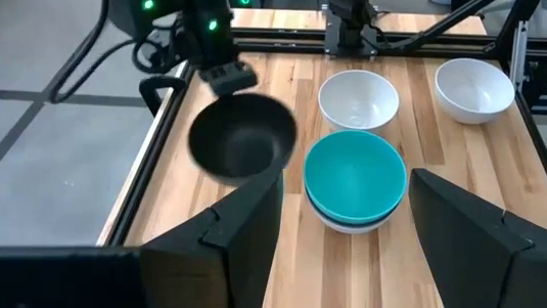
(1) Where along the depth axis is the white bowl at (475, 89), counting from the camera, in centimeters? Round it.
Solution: 70 cm
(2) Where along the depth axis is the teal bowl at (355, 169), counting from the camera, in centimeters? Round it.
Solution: 54 cm
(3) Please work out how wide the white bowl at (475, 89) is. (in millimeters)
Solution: 144 mm
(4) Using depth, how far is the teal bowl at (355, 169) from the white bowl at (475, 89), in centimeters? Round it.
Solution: 35 cm
